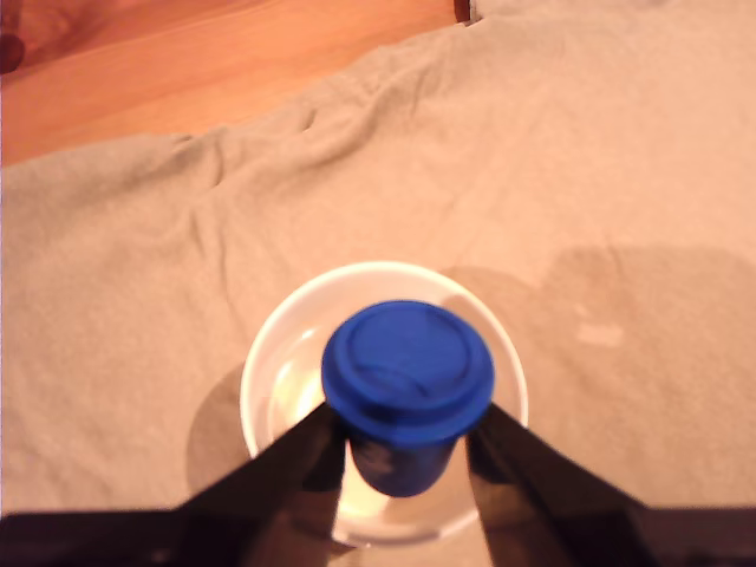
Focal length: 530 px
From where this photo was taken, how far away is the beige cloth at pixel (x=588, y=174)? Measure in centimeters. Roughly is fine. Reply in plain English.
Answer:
Depth: 29 centimetres.
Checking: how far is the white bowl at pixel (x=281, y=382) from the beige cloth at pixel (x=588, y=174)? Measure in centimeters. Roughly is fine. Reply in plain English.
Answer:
Somewhere around 21 centimetres.
